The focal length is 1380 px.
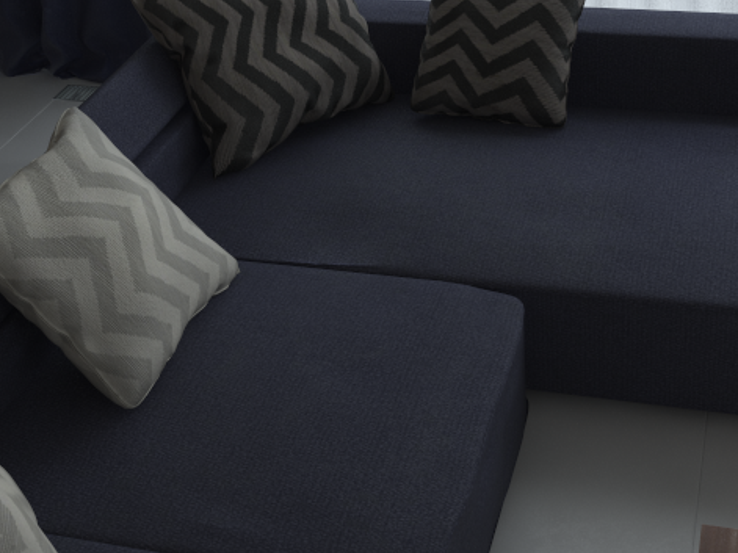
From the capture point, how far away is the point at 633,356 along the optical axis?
287 centimetres

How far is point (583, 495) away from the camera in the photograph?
278 cm

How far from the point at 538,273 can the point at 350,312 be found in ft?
1.32

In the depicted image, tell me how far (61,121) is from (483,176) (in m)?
0.96

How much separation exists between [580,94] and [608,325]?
2.84 ft

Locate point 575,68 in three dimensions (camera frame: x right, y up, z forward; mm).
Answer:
(525, 526, 3470)

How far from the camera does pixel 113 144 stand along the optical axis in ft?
9.17

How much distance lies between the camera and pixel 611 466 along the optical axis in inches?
112

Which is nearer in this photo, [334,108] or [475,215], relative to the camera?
[475,215]

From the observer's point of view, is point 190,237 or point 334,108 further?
point 334,108

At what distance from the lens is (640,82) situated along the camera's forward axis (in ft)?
11.3

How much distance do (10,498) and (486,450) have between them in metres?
0.84

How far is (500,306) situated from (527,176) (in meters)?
0.45

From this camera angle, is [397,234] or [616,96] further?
[616,96]

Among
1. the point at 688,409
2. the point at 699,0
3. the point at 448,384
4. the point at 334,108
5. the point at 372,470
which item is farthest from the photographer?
the point at 699,0

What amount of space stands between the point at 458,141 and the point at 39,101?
1743 millimetres

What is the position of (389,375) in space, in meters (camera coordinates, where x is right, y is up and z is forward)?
(0.04, -0.18, 2.62)

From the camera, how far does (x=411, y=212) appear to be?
10.1 feet

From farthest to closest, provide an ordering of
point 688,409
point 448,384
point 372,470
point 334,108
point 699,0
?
point 699,0 → point 334,108 → point 688,409 → point 448,384 → point 372,470

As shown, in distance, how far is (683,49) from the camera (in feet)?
11.0

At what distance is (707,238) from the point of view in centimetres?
291

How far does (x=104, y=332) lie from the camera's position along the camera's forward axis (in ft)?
8.32

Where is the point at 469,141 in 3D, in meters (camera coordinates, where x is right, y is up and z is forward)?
(0.24, 0.32, 3.33)
